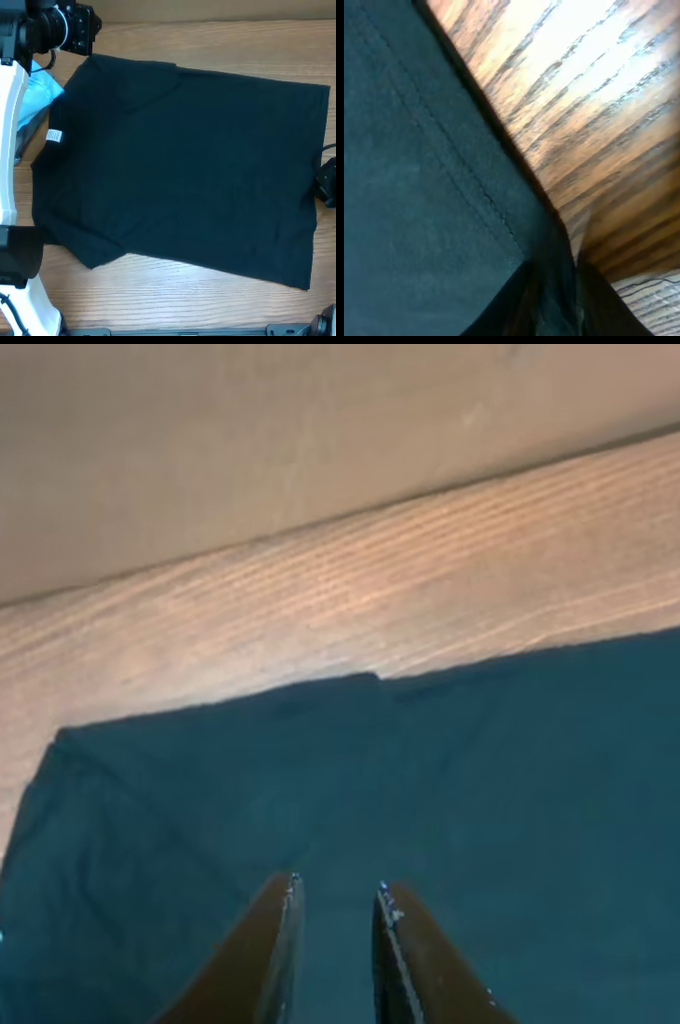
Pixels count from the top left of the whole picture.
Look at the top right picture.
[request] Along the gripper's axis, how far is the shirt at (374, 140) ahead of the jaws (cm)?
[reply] 0.9 centimetres
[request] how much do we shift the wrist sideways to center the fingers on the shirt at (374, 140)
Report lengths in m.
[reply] left 0.052 metres
